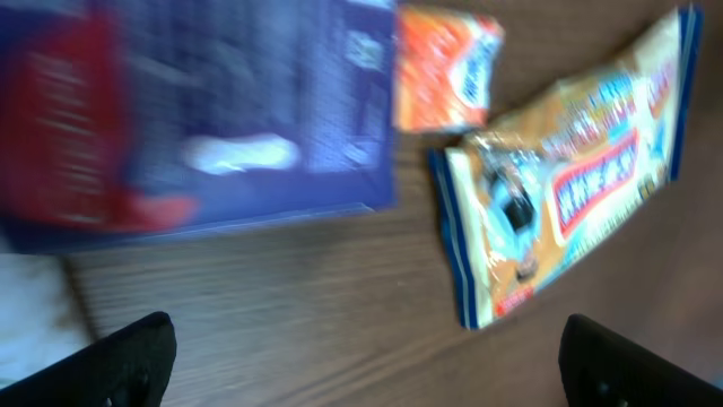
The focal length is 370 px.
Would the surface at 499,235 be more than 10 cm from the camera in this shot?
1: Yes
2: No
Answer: 1
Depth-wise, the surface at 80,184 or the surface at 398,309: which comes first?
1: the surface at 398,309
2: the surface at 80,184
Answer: 2
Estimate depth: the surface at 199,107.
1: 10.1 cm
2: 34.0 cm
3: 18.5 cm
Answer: 1
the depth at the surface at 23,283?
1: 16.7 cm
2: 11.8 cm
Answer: 2
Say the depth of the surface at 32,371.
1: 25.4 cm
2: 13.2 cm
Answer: 2
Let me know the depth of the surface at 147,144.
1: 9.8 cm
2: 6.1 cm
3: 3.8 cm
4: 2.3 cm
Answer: 1
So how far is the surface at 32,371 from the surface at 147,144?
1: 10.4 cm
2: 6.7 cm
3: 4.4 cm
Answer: 1
